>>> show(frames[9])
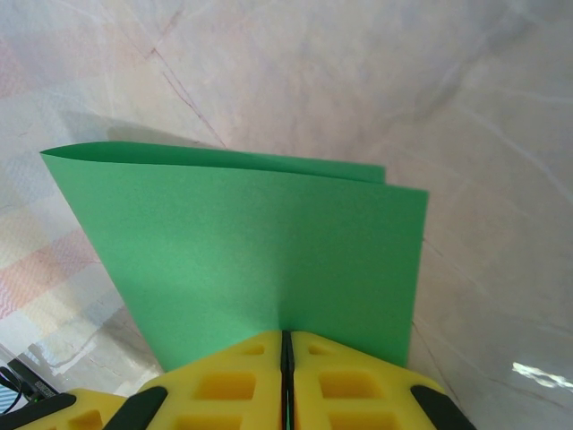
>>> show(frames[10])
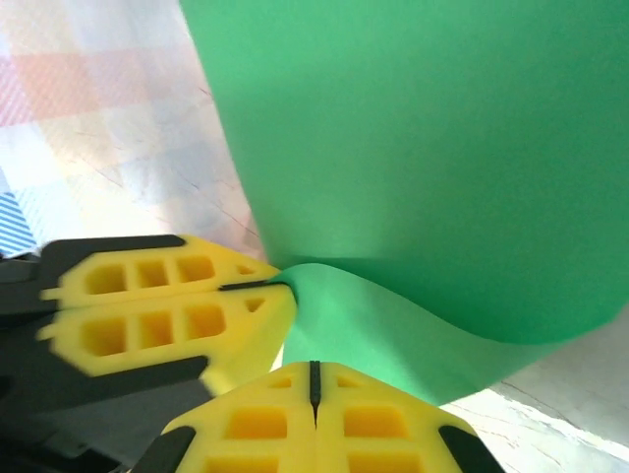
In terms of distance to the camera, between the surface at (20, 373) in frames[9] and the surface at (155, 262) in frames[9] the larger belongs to the surface at (20, 373) in frames[9].
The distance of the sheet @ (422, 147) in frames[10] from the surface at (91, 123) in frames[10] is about 19.3 centimetres.
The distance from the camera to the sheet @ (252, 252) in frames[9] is 8.1 centimetres.
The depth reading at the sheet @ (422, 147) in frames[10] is 7.7 centimetres.
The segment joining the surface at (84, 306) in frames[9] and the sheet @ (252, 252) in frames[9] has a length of 14.3 centimetres.
